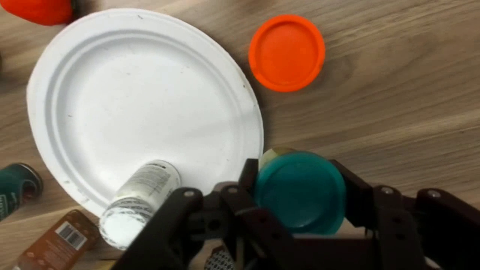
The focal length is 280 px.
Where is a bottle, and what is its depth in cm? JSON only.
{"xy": [140, 197], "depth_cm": 22.0}
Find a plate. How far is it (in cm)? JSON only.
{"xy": [140, 96], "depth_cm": 26.0}
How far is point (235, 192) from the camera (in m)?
0.122
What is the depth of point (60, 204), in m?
0.312
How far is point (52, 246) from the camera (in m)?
0.266
